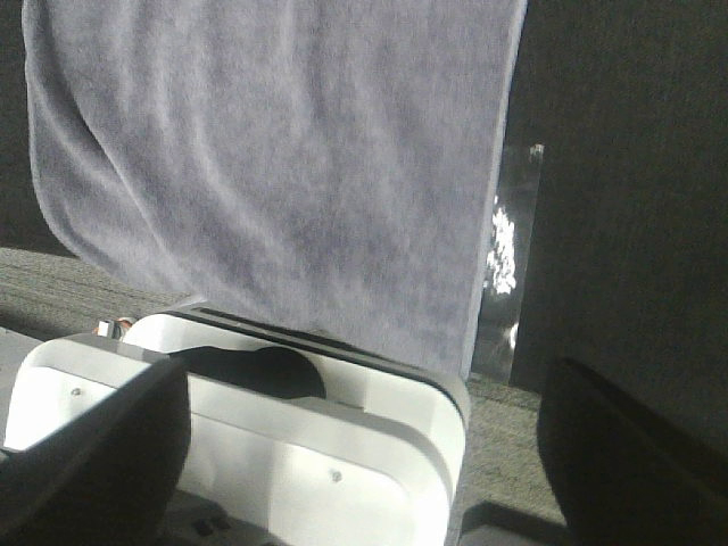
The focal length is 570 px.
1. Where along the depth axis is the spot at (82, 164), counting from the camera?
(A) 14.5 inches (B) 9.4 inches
(A) 14.5 inches
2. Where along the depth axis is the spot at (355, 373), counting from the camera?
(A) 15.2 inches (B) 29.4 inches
(B) 29.4 inches
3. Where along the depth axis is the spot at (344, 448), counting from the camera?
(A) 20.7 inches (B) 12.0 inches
(A) 20.7 inches
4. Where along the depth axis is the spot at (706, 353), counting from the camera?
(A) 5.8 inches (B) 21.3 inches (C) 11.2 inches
(C) 11.2 inches
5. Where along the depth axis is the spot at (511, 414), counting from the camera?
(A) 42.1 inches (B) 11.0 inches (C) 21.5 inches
(A) 42.1 inches
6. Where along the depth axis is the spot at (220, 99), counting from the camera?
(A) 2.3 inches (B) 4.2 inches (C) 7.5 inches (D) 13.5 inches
(D) 13.5 inches
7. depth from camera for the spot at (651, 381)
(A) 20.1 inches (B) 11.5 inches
(B) 11.5 inches
